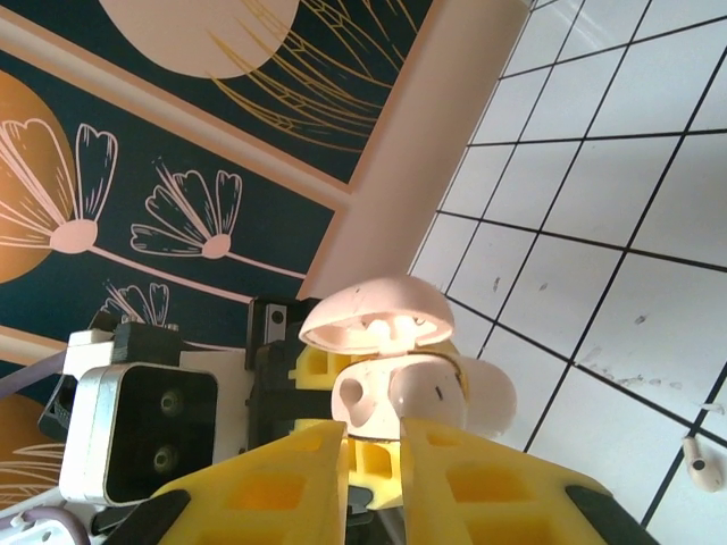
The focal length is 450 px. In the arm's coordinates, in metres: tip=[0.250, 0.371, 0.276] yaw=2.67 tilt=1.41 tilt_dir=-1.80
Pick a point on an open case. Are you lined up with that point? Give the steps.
Open case: at (398, 375)
Going straight down, the gripper lands: right of the image
Gap right in the image ≈ -0.005 m
Gap up in the image ≈ 0.023 m
Image right, in the arm's axes = (cos(yaw), sin(yaw)) = (cos(2.67), sin(2.67)) = (-0.891, 0.454)
Image up, in the arm's axes = (-sin(yaw), cos(yaw)) = (-0.454, -0.891)
Move = gap right × image right + gap up × image up = -0.005 × (-0.891, 0.454) + 0.023 × (-0.454, -0.891) = (-0.006, -0.023) m
New position = tip + move = (0.250, 0.371) + (-0.006, -0.023) = (0.244, 0.348) m
Length of the move = √((-0.006)² + (-0.023)²) = 0.024 m
Lined up (within 0.02 m)? 0.024 ≥ 0.02, so no
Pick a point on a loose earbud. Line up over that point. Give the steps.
Loose earbud: at (705, 464)
Going straight down, the gripper lands: right of the image
Gap right in the image ≈ -0.033 m
Gap up in the image ≈ 0.069 m
Image right, in the arm's axes = (cos(yaw), sin(yaw)) = (cos(2.67), sin(2.67)) = (-0.891, 0.454)
Image up, in the arm's axes = (-sin(yaw), cos(yaw)) = (-0.454, -0.891)
Move = gap right × image right + gap up × image up = -0.033 × (-0.891, 0.454) + 0.069 × (-0.454, -0.891) = (-0.002, -0.076) m
New position = tip + move = (0.250, 0.371) + (-0.002, -0.076) = (0.248, 0.295) m
Length of the move = √((-0.002)² + (-0.076)²) = 0.076 m
Already lined up (within 0.02 m)? 0.076 ≥ 0.02, so no
